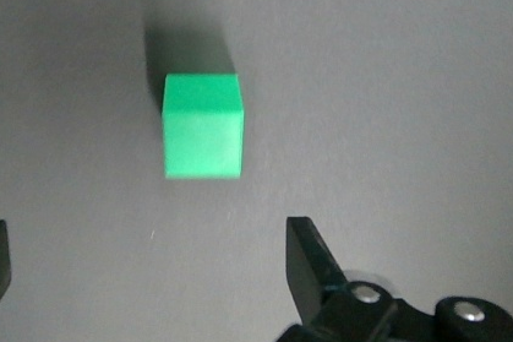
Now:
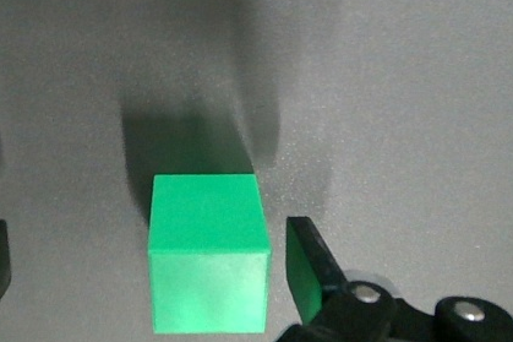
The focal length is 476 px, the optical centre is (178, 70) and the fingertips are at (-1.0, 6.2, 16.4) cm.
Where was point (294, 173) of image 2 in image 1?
[264, 74]
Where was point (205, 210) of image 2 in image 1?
[202, 92]
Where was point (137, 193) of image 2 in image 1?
[154, 89]
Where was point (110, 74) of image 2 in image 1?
out of view
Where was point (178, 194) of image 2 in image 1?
[183, 85]
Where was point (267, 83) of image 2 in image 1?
[245, 8]
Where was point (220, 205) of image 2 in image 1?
[213, 90]
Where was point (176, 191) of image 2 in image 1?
[182, 84]
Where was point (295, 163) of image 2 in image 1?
[265, 67]
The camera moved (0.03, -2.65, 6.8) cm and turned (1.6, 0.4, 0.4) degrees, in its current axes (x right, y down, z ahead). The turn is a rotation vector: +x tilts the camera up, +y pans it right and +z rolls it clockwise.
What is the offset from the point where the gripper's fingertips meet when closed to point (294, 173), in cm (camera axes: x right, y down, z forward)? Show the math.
Match in image 1: (264, 74)
Lens distortion: small
Corrected for the turn = (264, 74) rotated by (-1.6, -0.4, -0.4) degrees = (261, 87)
Disparity in y = 87 - 173 = -86 px
Pixels from centre = 87 - 70 = 17 px
Depth = (focal length · move down - pixels from centre · move ahead) / disparity = (476 · (-2.65) - 17 · 6.8) / (-86) = (-1261.4 - 115.6) / (-86) = -1377 / (-86) = 16.0 cm
Right of the camera = (x - centre x) · depth / focal length = (294 - 178) · 16.0 / 476 = 3.9 cm
Down from the camera = (y - centre y) · depth / focal length = (173 - 70) · 16.0 / 476 = 3.5 cm
From the fingertips = (right, down, depth) - fingertips = (3.9, 3.5, 16.0) - (-1.0, 6.2, 16.4) = (4.9, -2.7, -0.4) cm
If I closed now, would that point be between the fingertips? no
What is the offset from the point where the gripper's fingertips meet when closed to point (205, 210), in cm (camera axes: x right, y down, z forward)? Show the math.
Match in image 1: (202, 92)
Lens distortion: small
Corrected for the turn = (202, 92) rotated by (-1.6, -0.4, -0.4) degrees = (199, 105)
Disparity in y = 105 - 210 = -105 px
Pixels from centre = 105 - 70 = 35 px
Depth = (focal length · move down - pixels from centre · move ahead) / disparity = (476 · (-2.65) - 35 · 6.8) / (-105) = (-1261.4 - 238) / (-105) = -1499.4 / (-105) = 14.3 cm
Right of the camera = (x - centre x) · depth / focal length = (205 - 178) · 14.3 / 476 = 0.8 cm
Down from the camera = (y - centre y) · depth / focal length = (210 - 70) · 14.3 / 476 = 4.2 cm
From the fingertips = (right, down, depth) - fingertips = (0.8, 4.2, 14.3) - (-1.0, 6.2, 16.4) = (1.8, -2.0, -2.1) cm
If I closed now, would that point be between the fingertips? no
